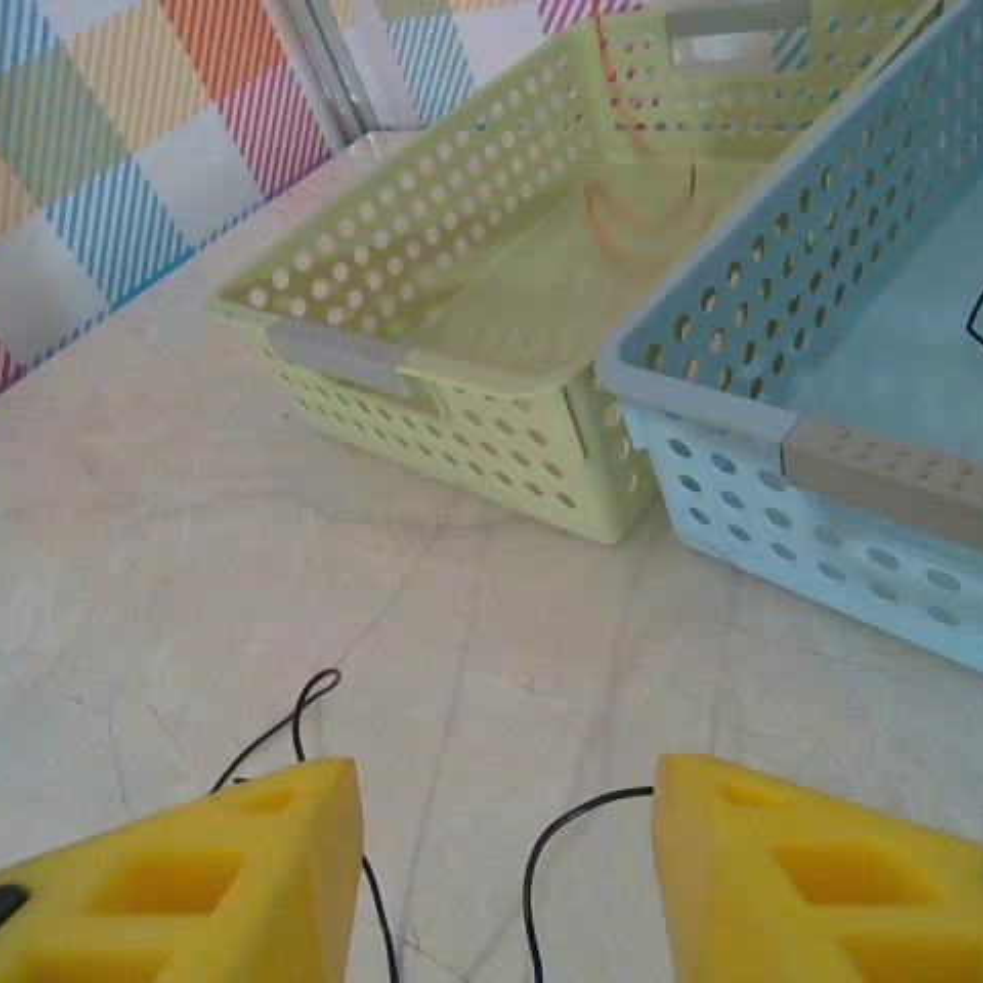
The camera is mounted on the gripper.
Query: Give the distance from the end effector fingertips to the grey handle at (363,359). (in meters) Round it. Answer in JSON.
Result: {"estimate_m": 0.20}
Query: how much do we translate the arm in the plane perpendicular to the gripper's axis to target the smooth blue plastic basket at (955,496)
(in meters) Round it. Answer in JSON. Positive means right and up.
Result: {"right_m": 0.09, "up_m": 0.00}
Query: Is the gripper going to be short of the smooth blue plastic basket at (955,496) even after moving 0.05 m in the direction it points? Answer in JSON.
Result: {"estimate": true}
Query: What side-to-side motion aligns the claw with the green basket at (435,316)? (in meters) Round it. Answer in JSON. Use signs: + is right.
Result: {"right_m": -0.03}
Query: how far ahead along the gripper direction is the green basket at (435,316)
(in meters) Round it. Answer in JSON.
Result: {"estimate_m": 0.37}
